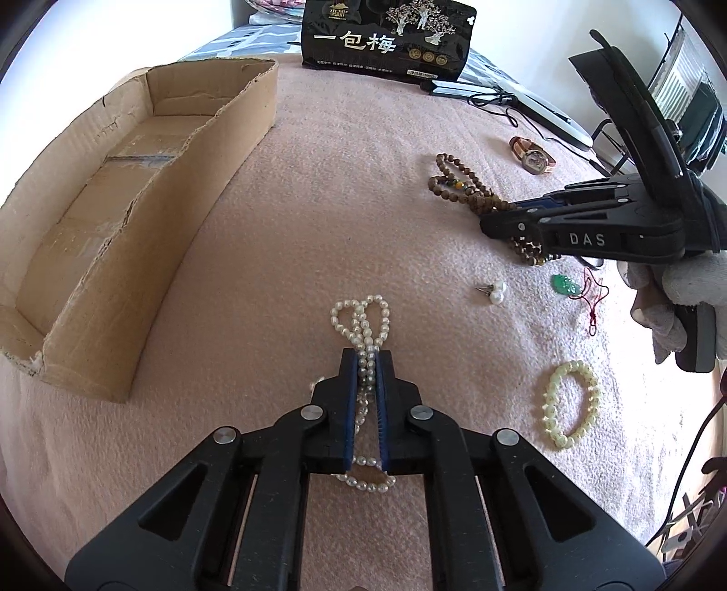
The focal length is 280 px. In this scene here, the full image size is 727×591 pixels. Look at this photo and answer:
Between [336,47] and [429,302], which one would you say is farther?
[336,47]

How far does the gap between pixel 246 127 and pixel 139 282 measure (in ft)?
0.41

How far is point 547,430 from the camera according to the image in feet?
0.40

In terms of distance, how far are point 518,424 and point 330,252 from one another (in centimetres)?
14.4

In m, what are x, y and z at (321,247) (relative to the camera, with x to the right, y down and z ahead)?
(-0.024, -0.022, 0.156)

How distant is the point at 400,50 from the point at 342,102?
0.15 meters

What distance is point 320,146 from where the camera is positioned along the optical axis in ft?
0.68

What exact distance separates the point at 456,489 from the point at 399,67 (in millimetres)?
448

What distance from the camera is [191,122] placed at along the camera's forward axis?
19.5 cm

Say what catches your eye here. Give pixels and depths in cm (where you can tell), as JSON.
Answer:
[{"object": "pink blanket", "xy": [318, 182], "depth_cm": 18.4}, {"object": "cardboard box", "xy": [136, 182], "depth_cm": 15.0}, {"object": "pearl necklace", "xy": [361, 328]}, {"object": "pale bead bracelet", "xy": [570, 405]}]

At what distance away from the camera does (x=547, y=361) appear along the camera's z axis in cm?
14.6

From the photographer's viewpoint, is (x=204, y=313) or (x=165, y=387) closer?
(x=165, y=387)

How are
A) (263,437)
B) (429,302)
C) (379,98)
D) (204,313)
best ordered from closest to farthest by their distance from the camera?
(263,437)
(204,313)
(429,302)
(379,98)

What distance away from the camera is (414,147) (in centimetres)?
22.8

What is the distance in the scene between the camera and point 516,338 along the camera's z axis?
14.9 centimetres

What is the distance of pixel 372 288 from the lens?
0.488ft

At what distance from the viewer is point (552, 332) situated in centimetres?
15.6

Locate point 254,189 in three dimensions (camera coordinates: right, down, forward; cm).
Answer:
(-7.4, -6.5, 17.1)
